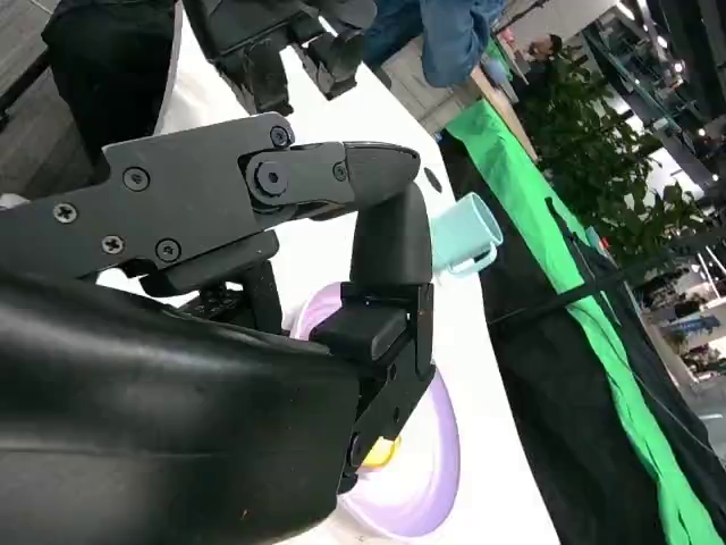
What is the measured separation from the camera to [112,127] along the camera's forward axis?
2.103 ft

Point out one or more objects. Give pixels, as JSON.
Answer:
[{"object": "mug", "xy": [464, 232]}, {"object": "plate", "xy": [425, 476]}]

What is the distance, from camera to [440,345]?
43.1 centimetres

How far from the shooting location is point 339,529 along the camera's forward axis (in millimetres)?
239

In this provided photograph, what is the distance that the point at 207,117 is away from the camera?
33.0 cm

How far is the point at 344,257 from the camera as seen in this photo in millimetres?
377
